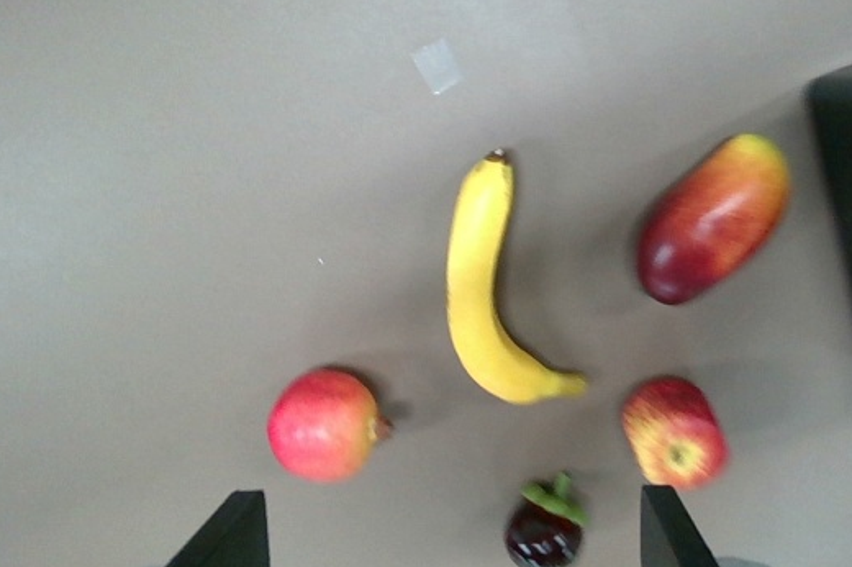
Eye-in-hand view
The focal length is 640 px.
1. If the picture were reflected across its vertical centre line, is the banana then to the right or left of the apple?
right
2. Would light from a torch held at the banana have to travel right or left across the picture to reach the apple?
right
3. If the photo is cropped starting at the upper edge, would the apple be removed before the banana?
no
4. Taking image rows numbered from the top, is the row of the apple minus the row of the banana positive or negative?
positive
